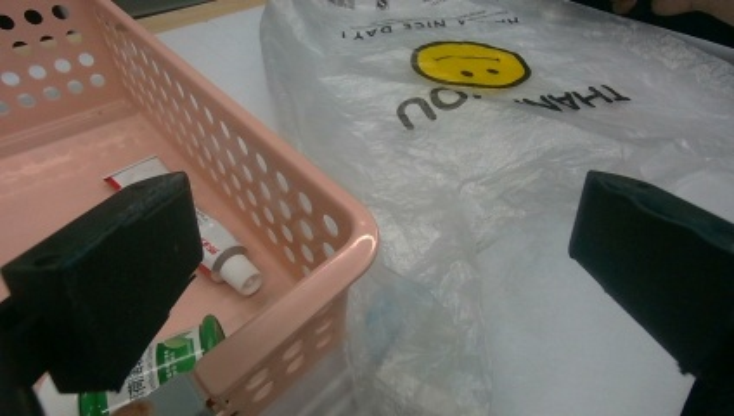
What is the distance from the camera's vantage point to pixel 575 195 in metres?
0.251

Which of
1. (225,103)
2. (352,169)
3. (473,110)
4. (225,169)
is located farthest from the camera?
(473,110)

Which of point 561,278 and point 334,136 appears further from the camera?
point 334,136

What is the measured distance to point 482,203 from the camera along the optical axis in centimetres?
24.2

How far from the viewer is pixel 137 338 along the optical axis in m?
0.064

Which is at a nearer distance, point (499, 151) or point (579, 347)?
point (579, 347)

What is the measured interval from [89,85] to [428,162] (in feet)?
0.839

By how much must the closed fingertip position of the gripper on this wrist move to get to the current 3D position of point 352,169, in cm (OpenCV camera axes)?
(-1.5, -2.2, 15.1)

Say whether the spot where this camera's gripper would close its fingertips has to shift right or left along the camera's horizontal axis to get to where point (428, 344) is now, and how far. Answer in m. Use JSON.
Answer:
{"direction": "right", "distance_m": 0.024}

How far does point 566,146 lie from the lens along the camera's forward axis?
11.28 inches

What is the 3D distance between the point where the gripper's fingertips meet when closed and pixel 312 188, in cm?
3.6

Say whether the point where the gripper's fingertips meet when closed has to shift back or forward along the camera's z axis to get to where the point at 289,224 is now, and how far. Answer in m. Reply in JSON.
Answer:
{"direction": "forward", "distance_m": 0.057}

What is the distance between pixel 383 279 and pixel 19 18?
0.276 meters

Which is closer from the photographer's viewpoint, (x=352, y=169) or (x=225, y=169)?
(x=225, y=169)

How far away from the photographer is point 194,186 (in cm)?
23.9

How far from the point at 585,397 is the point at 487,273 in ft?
0.234

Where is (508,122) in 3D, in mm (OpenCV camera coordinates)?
(113, -70, 302)

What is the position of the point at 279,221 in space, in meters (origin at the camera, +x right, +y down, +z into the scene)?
(-0.040, 0.006, 0.172)

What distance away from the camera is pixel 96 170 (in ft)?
0.800

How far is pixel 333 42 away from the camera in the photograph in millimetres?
368

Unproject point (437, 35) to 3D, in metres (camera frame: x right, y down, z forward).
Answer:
(0.073, -0.182, 0.395)

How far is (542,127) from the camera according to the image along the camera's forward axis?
0.986ft

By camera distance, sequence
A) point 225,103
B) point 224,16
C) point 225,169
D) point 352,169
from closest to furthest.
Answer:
point 225,103
point 225,169
point 352,169
point 224,16

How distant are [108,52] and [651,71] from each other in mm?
485

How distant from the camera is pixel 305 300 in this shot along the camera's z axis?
0.334 ft

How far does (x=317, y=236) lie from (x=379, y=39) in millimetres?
295

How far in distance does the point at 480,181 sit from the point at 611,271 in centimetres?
18.6
